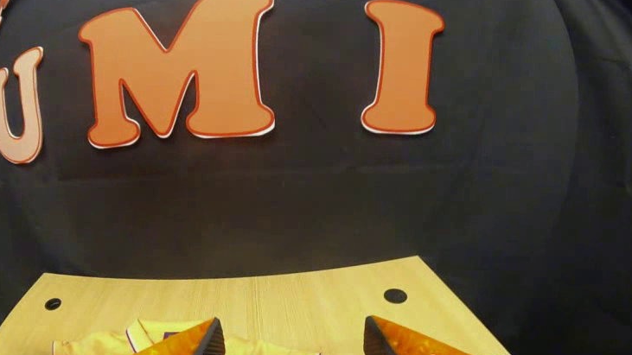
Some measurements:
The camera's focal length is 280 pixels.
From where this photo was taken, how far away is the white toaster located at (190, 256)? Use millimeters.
no white toaster in view

Depth of the desk located at (336, 297) from the viewer? Use millimeters.
545

Could you work out the distance between the surface at (418, 8) and the surface at (423, 131)? Use millimeters.
279

distance camera the surface at (86, 244)
Use millimeters.
481

